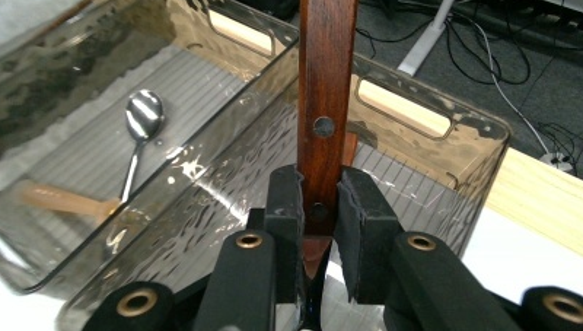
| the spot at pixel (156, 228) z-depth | 18 centimeters |
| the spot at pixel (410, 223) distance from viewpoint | 26 centimeters |
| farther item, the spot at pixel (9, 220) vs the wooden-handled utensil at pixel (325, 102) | the spot at pixel (9, 220) |
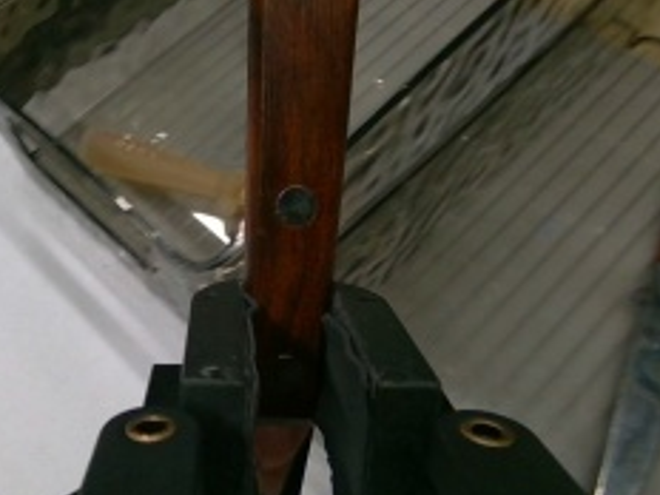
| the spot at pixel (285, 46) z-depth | 8 centimeters |
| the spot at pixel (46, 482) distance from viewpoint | 21 centimeters |
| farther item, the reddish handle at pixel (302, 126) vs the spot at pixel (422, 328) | the spot at pixel (422, 328) |
